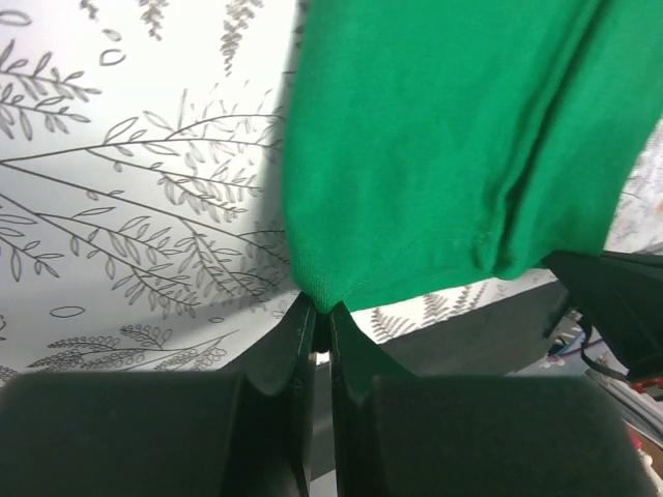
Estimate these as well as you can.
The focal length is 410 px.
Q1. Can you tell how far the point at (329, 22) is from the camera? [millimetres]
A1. 104mm

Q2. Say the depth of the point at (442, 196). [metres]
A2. 0.172m

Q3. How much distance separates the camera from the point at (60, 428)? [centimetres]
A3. 3.1cm

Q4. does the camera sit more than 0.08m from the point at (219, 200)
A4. yep

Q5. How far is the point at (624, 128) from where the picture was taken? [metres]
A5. 0.215m

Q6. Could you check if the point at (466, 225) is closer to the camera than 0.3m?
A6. yep

